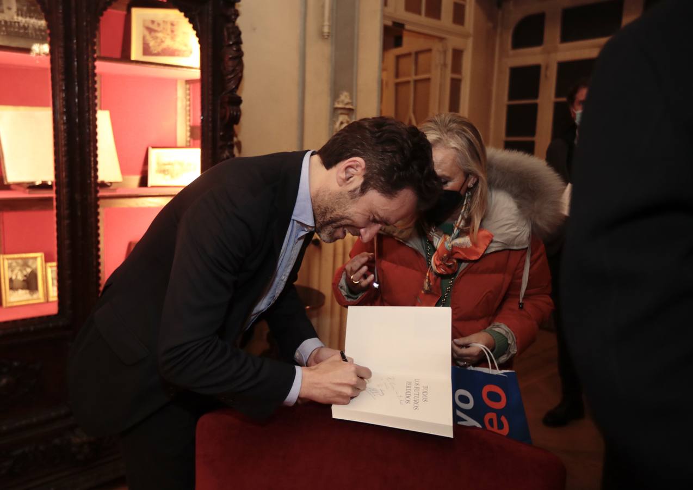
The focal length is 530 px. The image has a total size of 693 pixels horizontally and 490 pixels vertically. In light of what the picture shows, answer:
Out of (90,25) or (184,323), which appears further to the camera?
(90,25)

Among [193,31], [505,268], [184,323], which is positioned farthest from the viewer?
[193,31]

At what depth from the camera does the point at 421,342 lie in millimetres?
1226

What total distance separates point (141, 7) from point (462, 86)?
3.72 metres

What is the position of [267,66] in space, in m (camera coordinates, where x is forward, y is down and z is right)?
(2.99, -1.01, -0.45)

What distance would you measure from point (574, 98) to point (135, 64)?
221 centimetres

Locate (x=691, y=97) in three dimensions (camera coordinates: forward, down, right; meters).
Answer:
(0.39, -0.11, 0.26)

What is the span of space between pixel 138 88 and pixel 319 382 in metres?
1.80

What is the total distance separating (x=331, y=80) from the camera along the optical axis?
3.22m

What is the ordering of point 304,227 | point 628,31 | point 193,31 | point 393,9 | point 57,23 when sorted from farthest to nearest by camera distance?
point 393,9
point 193,31
point 57,23
point 304,227
point 628,31

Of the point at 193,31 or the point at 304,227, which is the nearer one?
the point at 304,227

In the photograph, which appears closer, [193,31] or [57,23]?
[57,23]

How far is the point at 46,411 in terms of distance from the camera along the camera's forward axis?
7.22ft

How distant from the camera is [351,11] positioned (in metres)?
3.21

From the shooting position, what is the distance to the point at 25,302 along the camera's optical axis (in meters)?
2.18

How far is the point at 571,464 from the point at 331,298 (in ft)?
5.26

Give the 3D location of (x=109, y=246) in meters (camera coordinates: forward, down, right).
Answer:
(2.31, 0.01, -1.05)

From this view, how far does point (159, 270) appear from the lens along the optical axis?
4.09ft

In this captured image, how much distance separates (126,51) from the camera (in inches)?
89.0

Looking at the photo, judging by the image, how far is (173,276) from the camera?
3.45 feet

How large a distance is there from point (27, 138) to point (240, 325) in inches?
56.9

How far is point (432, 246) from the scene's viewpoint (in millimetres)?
1633

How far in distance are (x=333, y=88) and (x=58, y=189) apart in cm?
173
